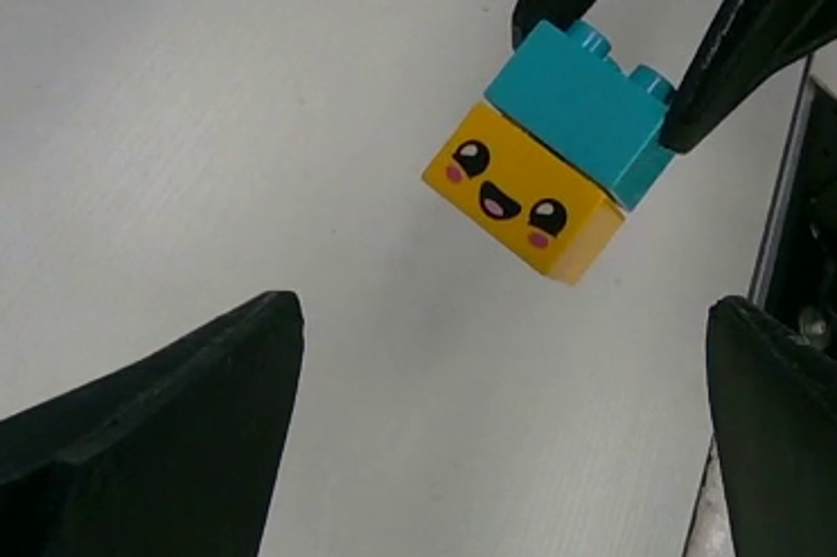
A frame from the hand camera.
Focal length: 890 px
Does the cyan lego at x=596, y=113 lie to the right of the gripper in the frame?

yep

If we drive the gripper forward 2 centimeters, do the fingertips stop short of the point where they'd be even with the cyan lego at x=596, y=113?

yep

